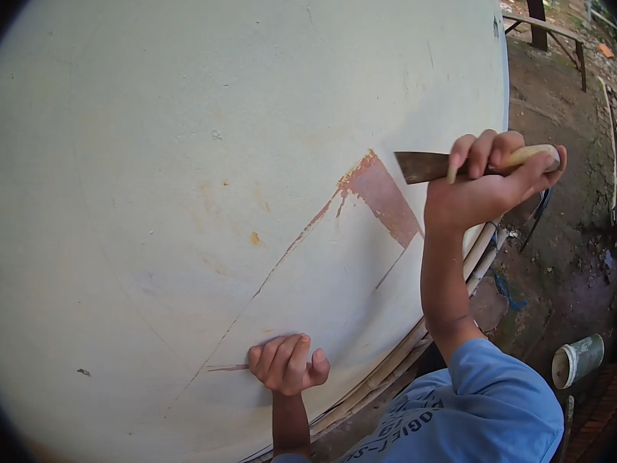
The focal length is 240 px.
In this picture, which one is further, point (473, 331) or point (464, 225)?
point (473, 331)

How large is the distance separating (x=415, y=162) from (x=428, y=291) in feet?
0.65

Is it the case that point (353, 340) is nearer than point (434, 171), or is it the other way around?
point (434, 171)

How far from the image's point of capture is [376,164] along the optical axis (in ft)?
0.75

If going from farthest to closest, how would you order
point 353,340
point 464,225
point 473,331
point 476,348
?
point 353,340
point 473,331
point 476,348
point 464,225

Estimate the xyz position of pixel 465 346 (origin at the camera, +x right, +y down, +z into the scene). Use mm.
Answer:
(212, 160, 244)

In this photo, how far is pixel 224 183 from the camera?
14.6cm

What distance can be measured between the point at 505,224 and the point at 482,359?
1.73 metres

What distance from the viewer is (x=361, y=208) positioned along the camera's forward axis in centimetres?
25.1

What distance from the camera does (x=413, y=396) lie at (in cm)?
43.1

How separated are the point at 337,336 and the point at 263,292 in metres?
0.26

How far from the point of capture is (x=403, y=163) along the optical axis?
20.7 cm

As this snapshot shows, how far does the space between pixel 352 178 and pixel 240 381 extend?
0.34 metres

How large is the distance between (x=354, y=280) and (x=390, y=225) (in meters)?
0.10

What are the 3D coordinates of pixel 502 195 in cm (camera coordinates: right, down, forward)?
(15.4, -2.8, 14.1)

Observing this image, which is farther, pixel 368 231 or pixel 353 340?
pixel 353 340

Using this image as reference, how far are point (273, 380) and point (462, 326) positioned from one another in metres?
0.28

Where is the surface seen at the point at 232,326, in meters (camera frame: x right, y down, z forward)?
(-0.079, 0.098, 0.223)

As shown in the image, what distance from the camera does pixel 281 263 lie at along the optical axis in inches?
8.61

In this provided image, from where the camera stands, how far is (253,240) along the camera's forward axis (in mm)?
186

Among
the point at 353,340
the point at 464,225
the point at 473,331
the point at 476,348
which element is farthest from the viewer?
the point at 353,340

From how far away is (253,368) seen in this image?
0.26m

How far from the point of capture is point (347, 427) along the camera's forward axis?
55.48 inches
